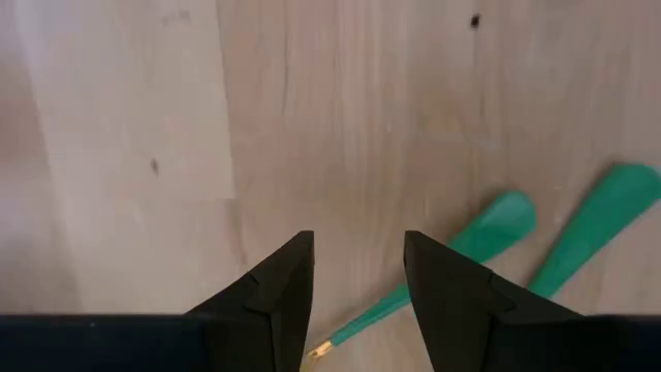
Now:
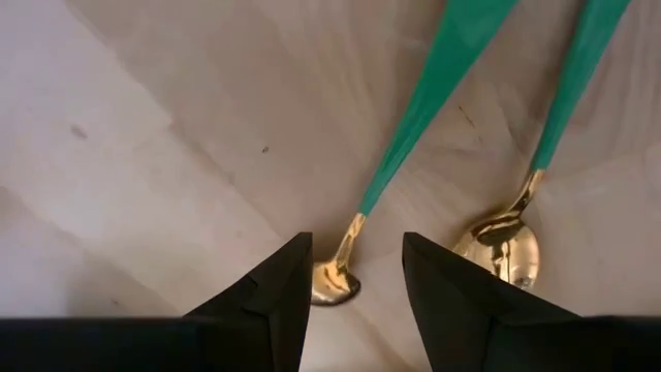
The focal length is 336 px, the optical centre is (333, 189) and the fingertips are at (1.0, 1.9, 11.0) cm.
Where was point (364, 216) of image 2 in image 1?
[332, 346]
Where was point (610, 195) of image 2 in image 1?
out of view
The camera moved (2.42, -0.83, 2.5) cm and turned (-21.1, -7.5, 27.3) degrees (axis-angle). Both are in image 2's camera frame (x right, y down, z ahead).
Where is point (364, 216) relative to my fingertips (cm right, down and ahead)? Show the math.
Match in image 1: (332, 346)
Lens distortion: small
Without the rotation = (332, 346) rotated by (21.1, 7.5, -27.3) degrees = (413, 192)
Shift in x = 413 − 364 = 49 px
Pixels from centre = 413 − 333 = 80 px
Depth = (focal length × move right − pixels from centre × move ahead) ÷ shift = (336 × 2.42 − 80 × 2.5) ÷ 49 = (813.12 − 200) ÷ 49 = 613.12 ÷ 49 = 12.5 cm
Right of the camera = (x − centre x) × depth ÷ focal length = (364 − 333) × 12.5 ÷ 336 = 1.2 cm
Down from the camera = (y − centre y) × depth ÷ focal length = (216 − 189) × 12.5 ÷ 336 = 1.0 cm
Offset = (right, down, depth) − fingertips = (1.2, 1.0, 12.5) − (1.0, 1.9, 11.0) = (0.2, -0.9, 1.5) cm
Is that point where the fingertips would close? no
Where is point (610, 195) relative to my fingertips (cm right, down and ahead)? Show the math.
Match in image 1: out of view, so can't triangulate
Depth by eye ≈ 11.2 cm
Right of the camera ≈ 9.4 cm
Down from the camera ≈ 0.2 cm
Offset = (right, down, depth) − fingertips = (9.4, 0.2, 11.2) − (1.0, 1.9, 11.0) = (8.4, -1.7, 0.2) cm
Is that point where the fingertips would close? no
